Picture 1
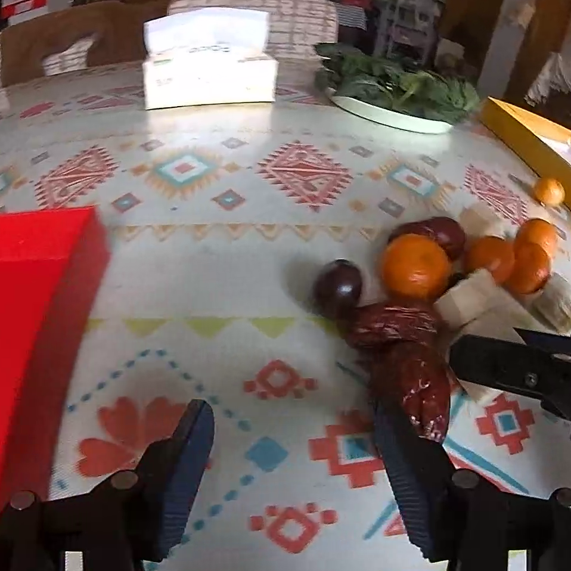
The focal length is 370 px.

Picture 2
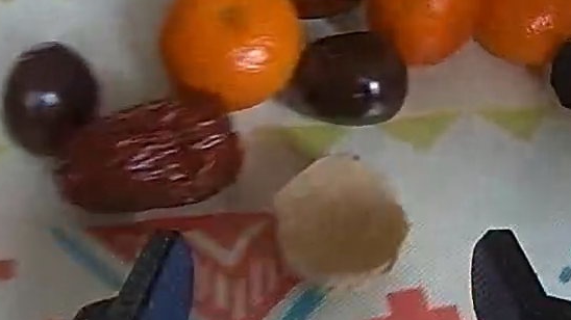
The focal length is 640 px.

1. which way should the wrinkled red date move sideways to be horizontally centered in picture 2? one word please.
right
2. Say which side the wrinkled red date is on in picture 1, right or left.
right
